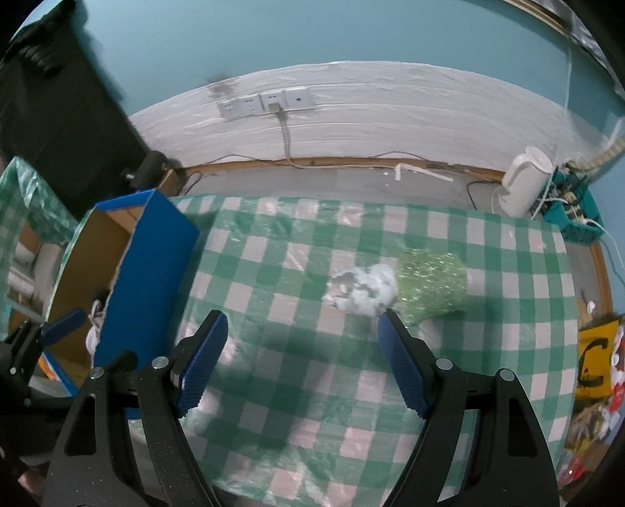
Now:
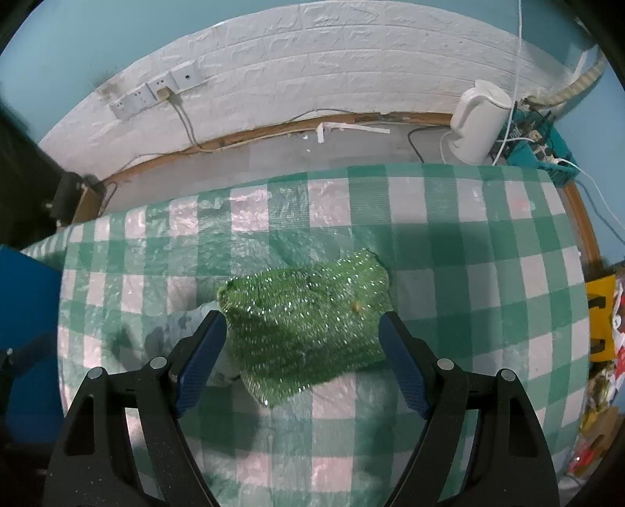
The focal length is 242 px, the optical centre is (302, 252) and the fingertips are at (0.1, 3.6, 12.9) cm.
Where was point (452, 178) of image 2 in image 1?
[494, 222]
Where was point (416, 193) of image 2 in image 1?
[468, 230]
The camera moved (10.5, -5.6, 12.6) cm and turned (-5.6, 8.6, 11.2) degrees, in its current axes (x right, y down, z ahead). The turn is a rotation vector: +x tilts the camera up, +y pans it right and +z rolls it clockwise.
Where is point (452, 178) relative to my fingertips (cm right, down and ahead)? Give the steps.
Match in image 1: (494, 222)
Lens distortion: too large to triangulate
Depth ≈ 16.1 cm
Right of the camera ≈ 12.1 cm
Down from the camera ≈ -6.0 cm
From the fingertips = (right, down, depth) - fingertips = (12.1, -6.0, 16.1) - (0.1, 3.6, 12.9) = (12.0, -9.6, 3.2) cm
If I closed now, would that point be between the fingertips? no
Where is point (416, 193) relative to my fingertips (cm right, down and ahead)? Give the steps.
Match in image 1: (468, 230)
Lens distortion: too large to triangulate
Depth ≈ 16.5 cm
Right of the camera ≈ 8.7 cm
Down from the camera ≈ -4.5 cm
From the fingertips = (right, down, depth) - fingertips = (8.7, -4.5, 16.5) - (0.1, 3.6, 12.9) = (8.6, -8.1, 3.6) cm
If I closed now, would that point be between the fingertips? no
